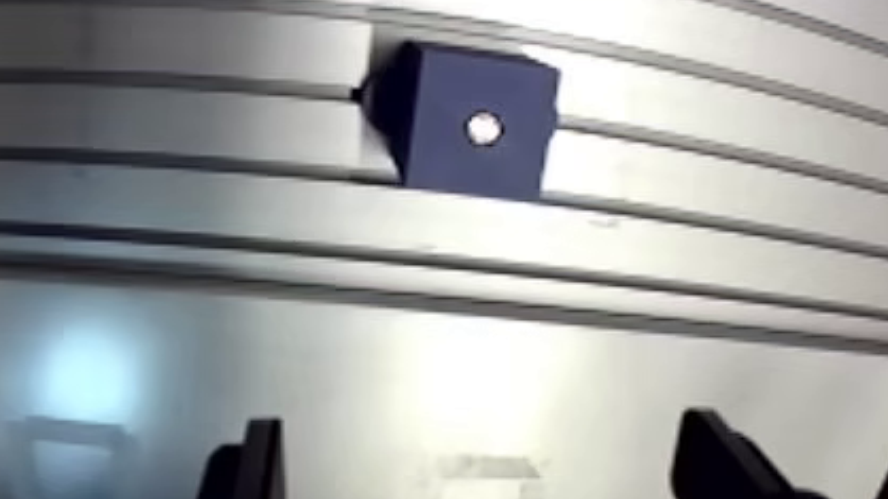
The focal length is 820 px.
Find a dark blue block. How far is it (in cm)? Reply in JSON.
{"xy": [447, 85], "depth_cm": 40.0}
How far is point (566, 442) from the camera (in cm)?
56.8
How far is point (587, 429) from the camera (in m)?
0.565
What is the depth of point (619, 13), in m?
0.448
